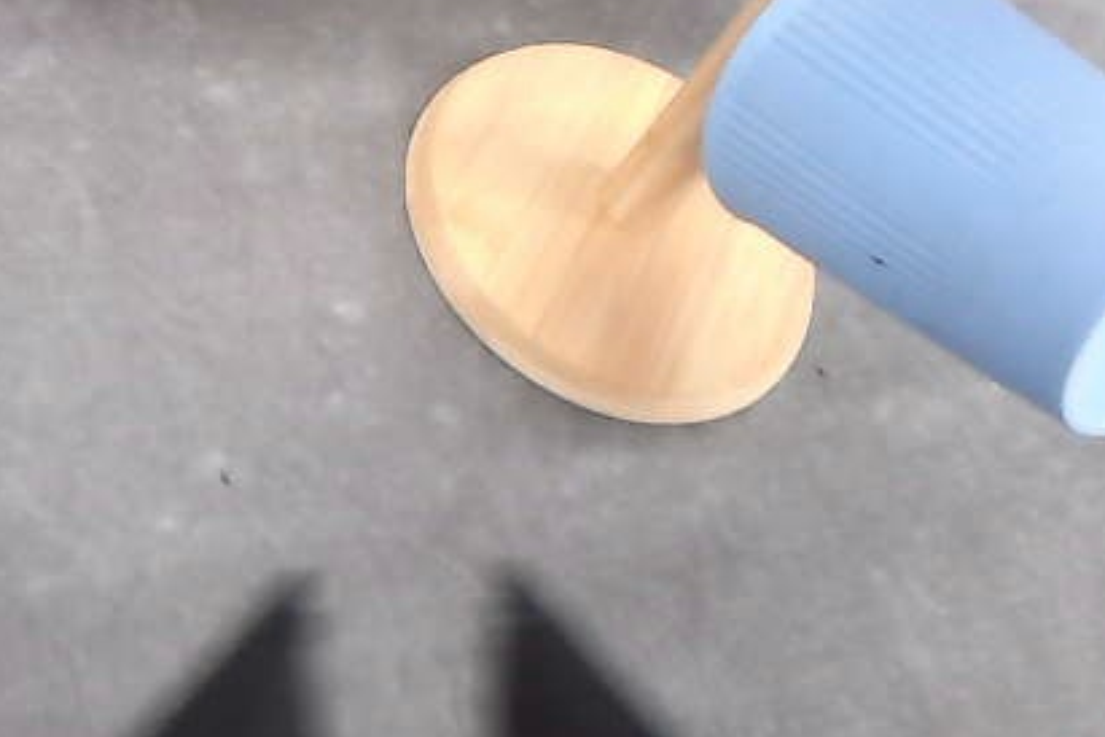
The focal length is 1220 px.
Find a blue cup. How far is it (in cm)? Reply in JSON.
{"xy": [899, 127], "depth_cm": 27.6}
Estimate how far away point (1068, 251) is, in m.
0.248
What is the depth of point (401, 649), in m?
0.326
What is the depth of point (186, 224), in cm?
37.6
